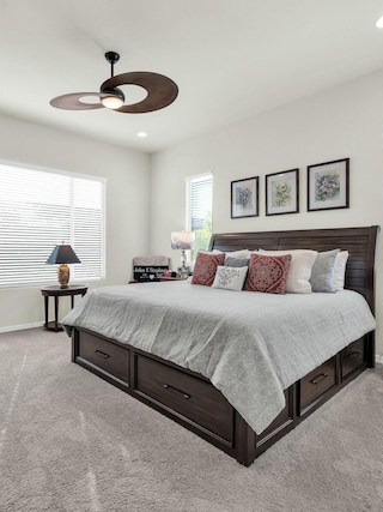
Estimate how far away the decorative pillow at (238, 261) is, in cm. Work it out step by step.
Edge pixels: (224, 261), (249, 263)
True size ≈ 27.2 cm
Size in pixels = √((249 − 224)² + (263 − 261)²) = 25 px
Focal length ≈ 340 px
Depth = focal length × true size / size in pixels = 340 × 27.2 / 25 = 369.9 cm
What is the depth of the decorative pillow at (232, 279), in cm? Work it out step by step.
Edge pixels: (214, 278), (245, 278)
True size ≈ 32.4 cm
Size in pixels = 245 − 214 = 31 px
Depth = focal length × true size / size in pixels = 340 × 32.4 / 31 = 355.4 cm
